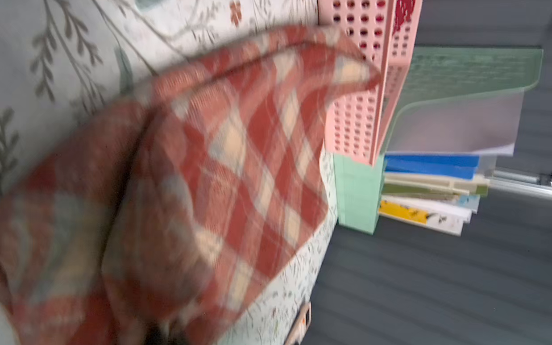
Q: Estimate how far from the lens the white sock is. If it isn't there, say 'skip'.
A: skip
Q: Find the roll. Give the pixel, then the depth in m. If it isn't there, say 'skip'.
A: skip
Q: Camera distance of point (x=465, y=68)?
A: 0.66 m
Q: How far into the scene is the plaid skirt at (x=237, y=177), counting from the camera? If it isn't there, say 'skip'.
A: 0.26 m
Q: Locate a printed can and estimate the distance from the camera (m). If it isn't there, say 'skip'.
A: skip
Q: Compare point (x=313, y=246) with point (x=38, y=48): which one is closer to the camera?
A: point (x=38, y=48)
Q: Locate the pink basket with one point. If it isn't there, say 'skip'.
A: (x=363, y=29)
